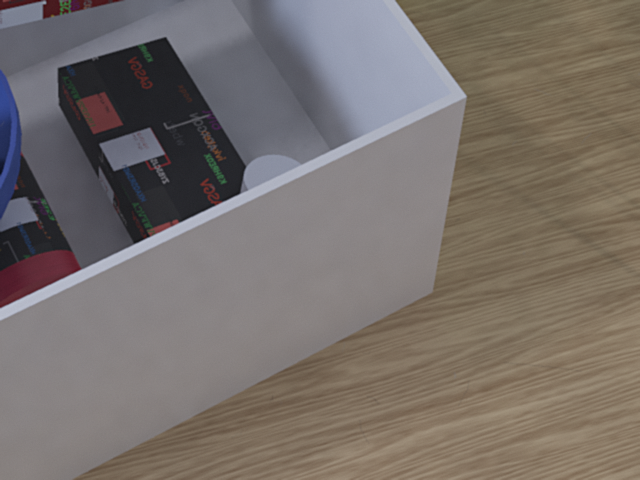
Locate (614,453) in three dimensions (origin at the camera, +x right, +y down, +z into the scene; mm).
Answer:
(178, 129, 703)

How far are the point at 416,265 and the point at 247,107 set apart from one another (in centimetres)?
19.4

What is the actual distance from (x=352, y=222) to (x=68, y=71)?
0.27 m

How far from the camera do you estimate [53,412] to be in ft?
2.00

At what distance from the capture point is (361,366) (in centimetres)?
73.1

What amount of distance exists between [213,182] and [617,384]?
28.4cm

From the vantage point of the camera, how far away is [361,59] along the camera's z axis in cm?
66.0

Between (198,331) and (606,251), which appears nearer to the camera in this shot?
(198,331)

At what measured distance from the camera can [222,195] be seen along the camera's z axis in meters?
0.74

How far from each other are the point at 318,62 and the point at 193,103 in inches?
3.72

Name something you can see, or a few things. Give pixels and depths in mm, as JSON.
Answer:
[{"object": "box", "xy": [149, 136], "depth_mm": 755}]

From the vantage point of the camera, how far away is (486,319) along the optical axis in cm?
74.5

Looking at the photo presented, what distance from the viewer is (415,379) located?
0.73 meters

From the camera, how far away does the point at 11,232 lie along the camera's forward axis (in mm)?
657

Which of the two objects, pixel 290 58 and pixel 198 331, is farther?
pixel 290 58

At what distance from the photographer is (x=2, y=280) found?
2.131ft

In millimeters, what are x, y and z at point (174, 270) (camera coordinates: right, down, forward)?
(-69, 15, 552)

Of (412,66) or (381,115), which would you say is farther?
(381,115)
